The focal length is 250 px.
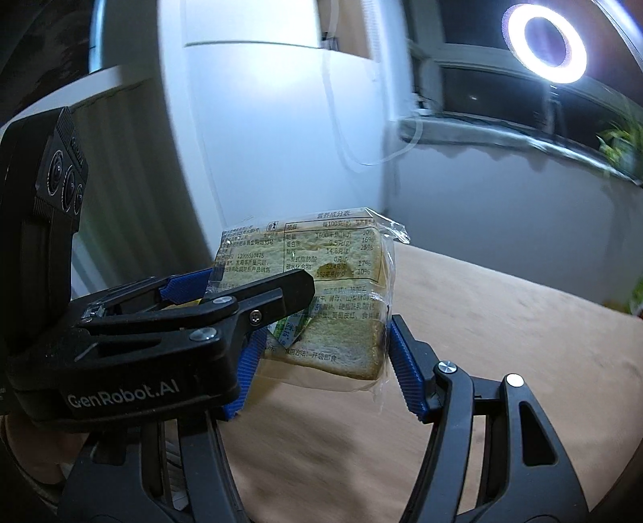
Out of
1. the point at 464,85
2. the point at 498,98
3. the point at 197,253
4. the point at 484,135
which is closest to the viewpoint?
the point at 197,253

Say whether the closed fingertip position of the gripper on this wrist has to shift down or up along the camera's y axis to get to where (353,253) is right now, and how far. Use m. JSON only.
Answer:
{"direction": "up", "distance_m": 0.037}

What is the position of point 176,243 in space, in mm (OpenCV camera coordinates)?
(-279, -21, 414)

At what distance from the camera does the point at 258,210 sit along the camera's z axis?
0.413 m

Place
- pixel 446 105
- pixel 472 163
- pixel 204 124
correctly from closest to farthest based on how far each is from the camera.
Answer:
pixel 204 124
pixel 472 163
pixel 446 105

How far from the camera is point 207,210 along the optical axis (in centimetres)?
32.5

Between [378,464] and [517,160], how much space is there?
0.777m

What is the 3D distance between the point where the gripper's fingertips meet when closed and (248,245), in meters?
0.065

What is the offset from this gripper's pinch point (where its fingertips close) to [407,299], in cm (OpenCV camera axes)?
(11.7, 2.6, 20.0)

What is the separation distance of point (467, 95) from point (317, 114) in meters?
1.198

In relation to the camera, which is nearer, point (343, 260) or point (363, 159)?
point (343, 260)

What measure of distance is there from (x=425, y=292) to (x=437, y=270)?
5.9 centimetres

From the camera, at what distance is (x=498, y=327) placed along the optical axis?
257mm

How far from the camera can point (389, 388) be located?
0.225m

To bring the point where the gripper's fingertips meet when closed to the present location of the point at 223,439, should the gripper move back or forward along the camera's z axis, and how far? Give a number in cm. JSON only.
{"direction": "forward", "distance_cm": 5.6}

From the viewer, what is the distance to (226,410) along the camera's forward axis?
0.061m

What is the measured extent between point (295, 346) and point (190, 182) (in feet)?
0.923

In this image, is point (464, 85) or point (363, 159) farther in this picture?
point (464, 85)

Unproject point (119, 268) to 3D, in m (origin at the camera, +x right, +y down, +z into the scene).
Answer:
(-0.363, 0.024, 0.332)

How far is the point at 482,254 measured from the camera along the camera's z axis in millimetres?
722

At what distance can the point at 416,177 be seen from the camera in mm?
754

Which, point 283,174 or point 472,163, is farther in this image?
point 472,163

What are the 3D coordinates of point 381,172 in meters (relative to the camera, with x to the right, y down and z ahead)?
(0.196, -0.272, 0.776)

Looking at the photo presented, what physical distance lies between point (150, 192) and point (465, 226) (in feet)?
2.823

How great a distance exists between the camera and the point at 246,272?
137mm

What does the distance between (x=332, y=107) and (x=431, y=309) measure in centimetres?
46.3

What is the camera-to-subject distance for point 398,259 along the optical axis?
406 mm
